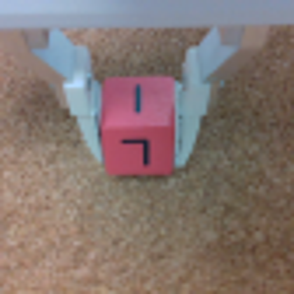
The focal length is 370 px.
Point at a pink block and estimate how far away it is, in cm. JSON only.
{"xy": [138, 124], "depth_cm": 17.3}
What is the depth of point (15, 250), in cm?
18.7
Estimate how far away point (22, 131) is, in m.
0.231
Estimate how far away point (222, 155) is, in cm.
20.6
